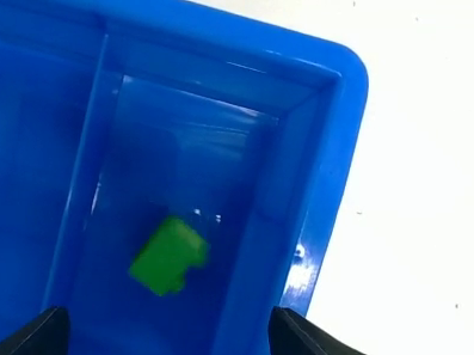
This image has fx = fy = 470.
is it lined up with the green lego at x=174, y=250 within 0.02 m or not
No
